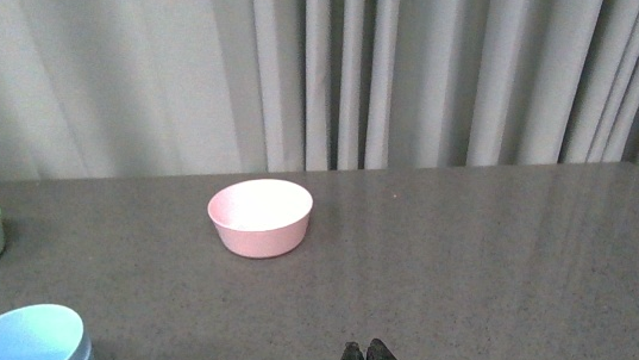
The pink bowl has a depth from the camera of 587 millimetres.
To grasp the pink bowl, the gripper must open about 111 millimetres.
